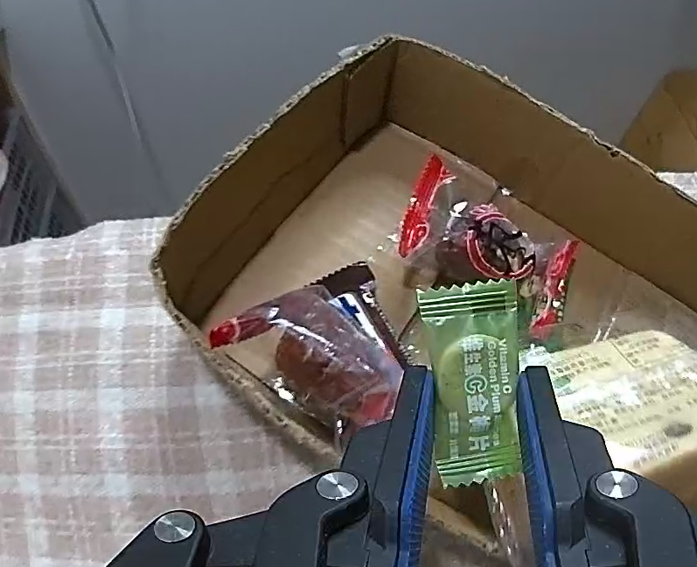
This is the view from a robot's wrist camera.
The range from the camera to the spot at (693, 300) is 9.5 inches.
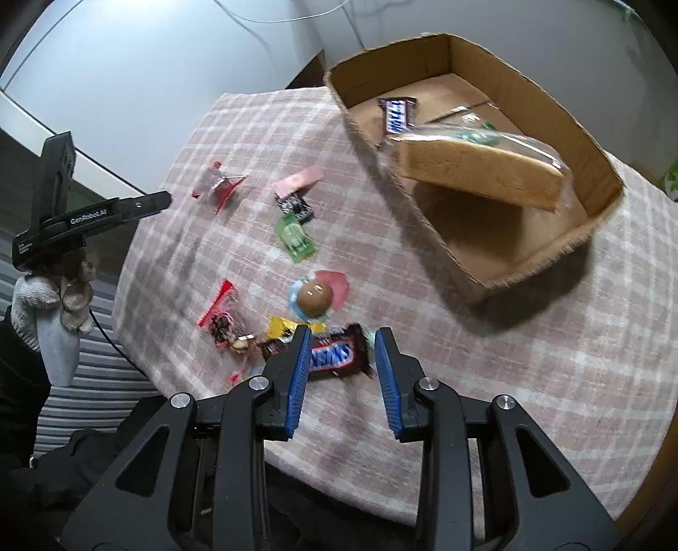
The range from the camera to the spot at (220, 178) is 11.1 inches.
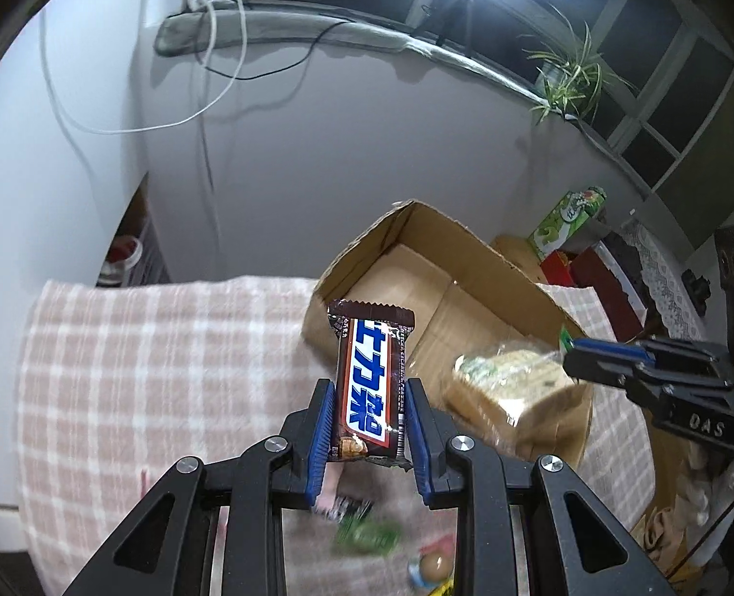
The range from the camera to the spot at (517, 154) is 23.9 inches.
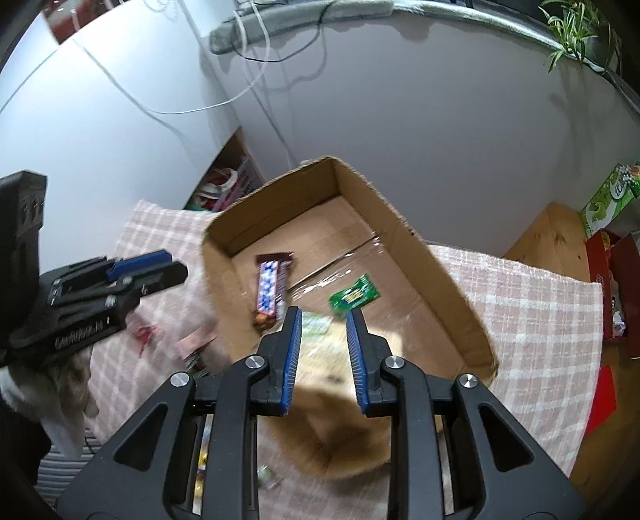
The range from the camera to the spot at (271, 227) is 11.2 inches.
